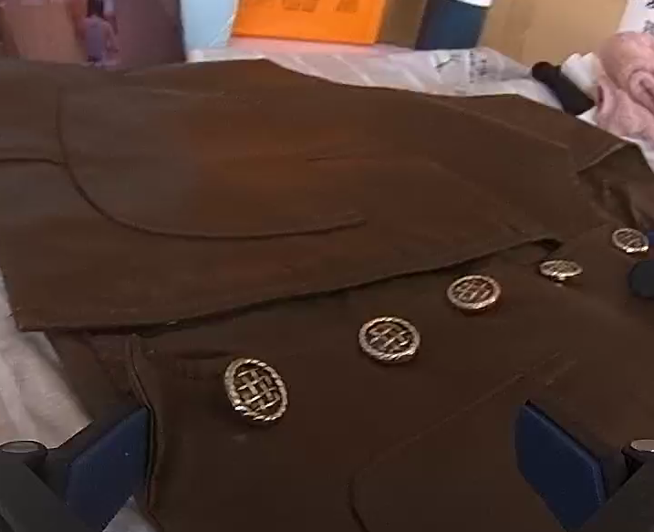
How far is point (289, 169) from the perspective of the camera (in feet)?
1.079

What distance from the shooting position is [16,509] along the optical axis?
7.8 cm

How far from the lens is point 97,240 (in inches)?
9.29

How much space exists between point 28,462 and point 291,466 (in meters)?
0.089

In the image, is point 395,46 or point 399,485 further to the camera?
point 395,46

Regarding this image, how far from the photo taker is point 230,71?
40.3 cm

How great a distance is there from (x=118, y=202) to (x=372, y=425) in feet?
0.448

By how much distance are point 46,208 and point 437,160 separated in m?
0.218

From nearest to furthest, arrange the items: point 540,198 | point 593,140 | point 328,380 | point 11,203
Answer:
point 328,380, point 11,203, point 540,198, point 593,140

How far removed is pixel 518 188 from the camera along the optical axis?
36.4 cm

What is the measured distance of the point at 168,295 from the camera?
0.736ft

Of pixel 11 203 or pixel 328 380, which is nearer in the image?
pixel 328 380

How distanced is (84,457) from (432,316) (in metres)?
0.168

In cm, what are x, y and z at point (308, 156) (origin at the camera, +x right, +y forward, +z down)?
(-0.9, 34.7, -5.6)

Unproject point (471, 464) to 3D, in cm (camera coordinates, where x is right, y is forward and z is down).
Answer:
(4.1, 18.6, 5.6)

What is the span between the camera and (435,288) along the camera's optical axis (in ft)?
0.888

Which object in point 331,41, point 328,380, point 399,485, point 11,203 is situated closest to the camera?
point 399,485

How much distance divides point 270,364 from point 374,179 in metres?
0.156

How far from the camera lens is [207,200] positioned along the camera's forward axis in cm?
28.2

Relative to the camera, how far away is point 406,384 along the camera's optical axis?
214 millimetres

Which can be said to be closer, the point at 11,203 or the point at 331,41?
the point at 11,203

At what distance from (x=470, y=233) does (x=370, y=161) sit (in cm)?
7.6

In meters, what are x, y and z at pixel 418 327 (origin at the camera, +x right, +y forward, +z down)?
(0.033, 0.244, 0.022)
